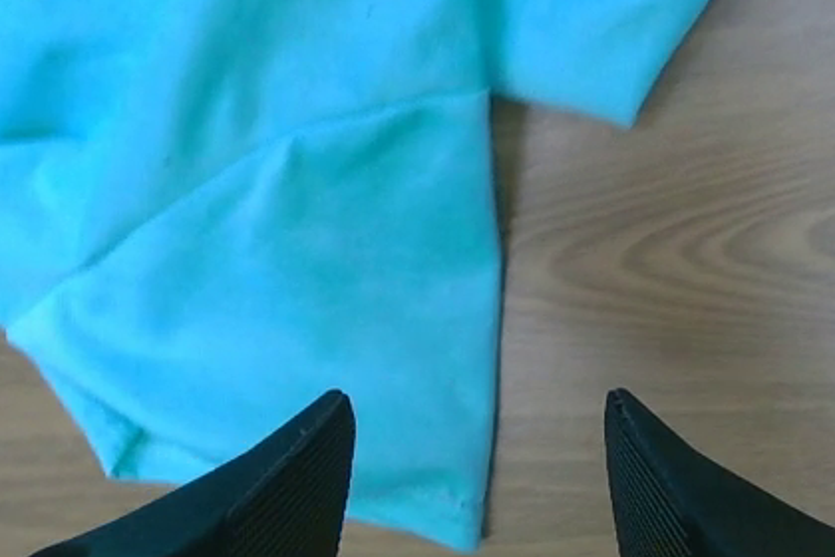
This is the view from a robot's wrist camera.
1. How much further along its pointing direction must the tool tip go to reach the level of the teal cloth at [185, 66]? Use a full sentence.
Only counting the approach direction, the teal cloth at [185, 66] is forward of the fingertip plane by 8.9 centimetres.
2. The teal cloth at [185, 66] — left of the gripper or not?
Yes
